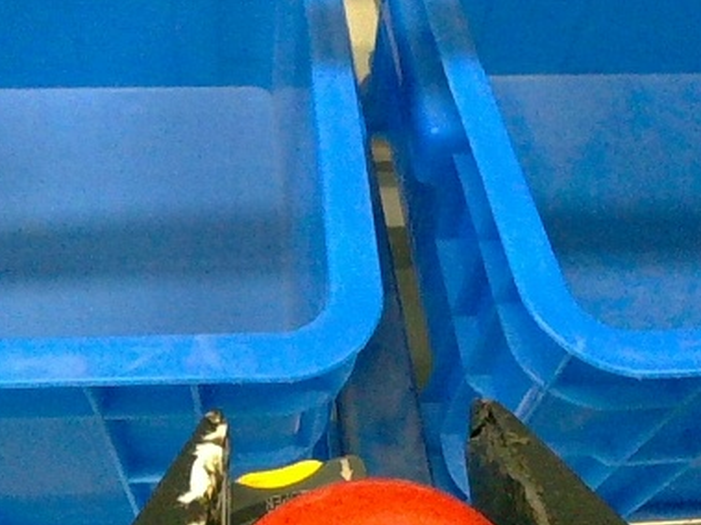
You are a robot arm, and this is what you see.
Is the spot at (339, 217) more in the foreground than the spot at (245, 52)? Write 1 for yes and 0 for no.
1
Which one's further back, the spot at (618, 522) or the spot at (224, 392)? Tell me briefly.
The more distant is the spot at (224, 392).
Need depth of the spot at (524, 261) from the camera. Tell me briefly.
I'd estimate 8.8 inches.
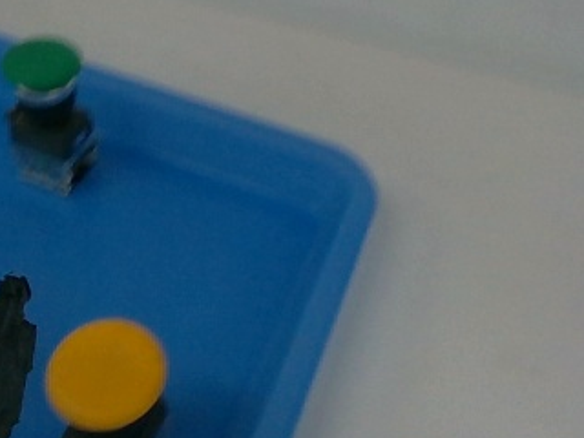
Is the spot at (427, 325) more in the foreground than the yellow button located at (106, 371)? Write 1 for yes and 0 for no.
0
Which one's further back, the spot at (345, 64) or the spot at (28, 141)? Tell me briefly.
The more distant is the spot at (345, 64).
Need depth of the spot at (552, 285) from the camera. Tell me briefly.
I'd estimate 15.6 inches.
